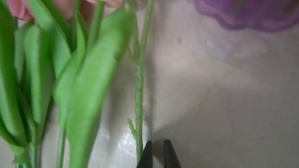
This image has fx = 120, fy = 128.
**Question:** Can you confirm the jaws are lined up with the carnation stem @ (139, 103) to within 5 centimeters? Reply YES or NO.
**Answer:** YES

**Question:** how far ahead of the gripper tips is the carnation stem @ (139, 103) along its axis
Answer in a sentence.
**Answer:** For the fingertips to be even with the carnation stem @ (139, 103), the arm must advance 17 millimeters.

